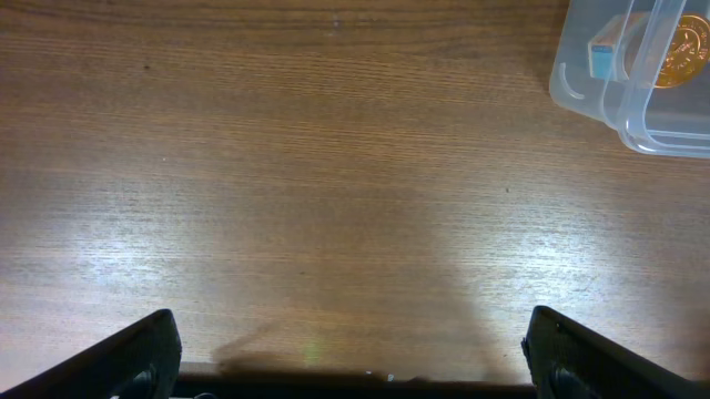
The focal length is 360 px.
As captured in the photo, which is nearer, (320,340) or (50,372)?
(50,372)

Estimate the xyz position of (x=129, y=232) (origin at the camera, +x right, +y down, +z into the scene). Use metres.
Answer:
(-0.189, 0.026, 0.297)

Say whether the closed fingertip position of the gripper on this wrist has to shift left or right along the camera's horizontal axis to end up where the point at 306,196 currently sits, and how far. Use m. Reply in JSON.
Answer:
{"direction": "left", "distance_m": 0.039}

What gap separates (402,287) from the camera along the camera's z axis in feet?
1.05

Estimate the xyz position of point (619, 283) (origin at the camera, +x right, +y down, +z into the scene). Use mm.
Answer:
(237, 74, 321)

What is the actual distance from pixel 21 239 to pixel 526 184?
1.374 ft

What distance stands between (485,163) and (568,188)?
0.240 feet

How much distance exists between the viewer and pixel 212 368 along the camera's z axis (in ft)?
1.17

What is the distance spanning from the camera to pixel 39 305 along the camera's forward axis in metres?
0.33

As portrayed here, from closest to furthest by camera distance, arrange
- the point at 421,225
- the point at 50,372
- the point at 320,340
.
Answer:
the point at 50,372, the point at 421,225, the point at 320,340

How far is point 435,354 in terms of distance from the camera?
0.35 metres

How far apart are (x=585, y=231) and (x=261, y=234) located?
27.1cm

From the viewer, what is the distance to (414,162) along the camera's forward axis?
0.28 metres

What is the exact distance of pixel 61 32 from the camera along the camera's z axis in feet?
0.79

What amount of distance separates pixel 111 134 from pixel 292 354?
24.7 cm

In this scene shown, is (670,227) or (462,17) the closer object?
(462,17)

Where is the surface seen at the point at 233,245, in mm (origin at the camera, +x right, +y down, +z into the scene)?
(-104, 38, 303)

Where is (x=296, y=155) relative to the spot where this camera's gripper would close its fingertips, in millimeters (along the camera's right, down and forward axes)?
(-44, -68, 179)

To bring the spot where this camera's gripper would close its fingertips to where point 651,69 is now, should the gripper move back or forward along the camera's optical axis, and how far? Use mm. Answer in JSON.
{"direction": "forward", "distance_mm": 68}

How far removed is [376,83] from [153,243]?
225 millimetres

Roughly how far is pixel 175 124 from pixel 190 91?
28mm

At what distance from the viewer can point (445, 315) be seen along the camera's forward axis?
1.092ft

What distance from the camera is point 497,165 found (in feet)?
0.91

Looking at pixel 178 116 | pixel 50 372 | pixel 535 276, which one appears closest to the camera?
pixel 50 372

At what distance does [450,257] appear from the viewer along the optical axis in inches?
12.17

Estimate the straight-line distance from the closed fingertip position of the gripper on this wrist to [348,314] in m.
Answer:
0.25

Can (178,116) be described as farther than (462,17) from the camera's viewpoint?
Yes
